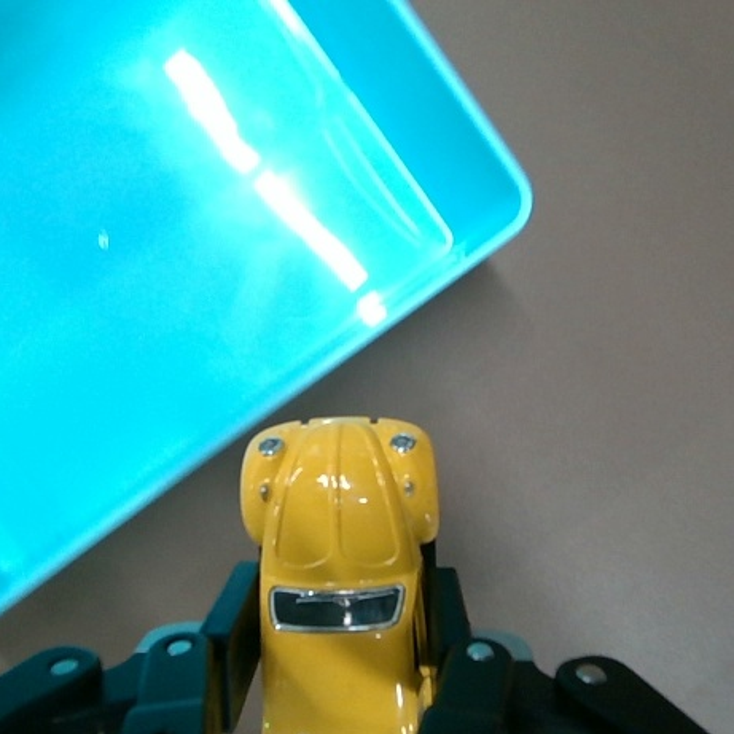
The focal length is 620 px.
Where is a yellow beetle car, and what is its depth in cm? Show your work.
Pixel: (338, 492)
Edge pixels: (261, 590), (421, 590)
Apparent span = 421 − 261 = 160 px
Actual span ≈ 3.5 cm
Depth = focal length × actual span ÷ apparent span = 620 × 3.5 ÷ 160 = 13.6 cm
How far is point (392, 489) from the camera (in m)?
0.139
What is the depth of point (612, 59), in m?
0.322
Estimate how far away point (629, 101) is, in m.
0.324
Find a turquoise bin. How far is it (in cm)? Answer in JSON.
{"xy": [150, 210], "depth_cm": 31.6}
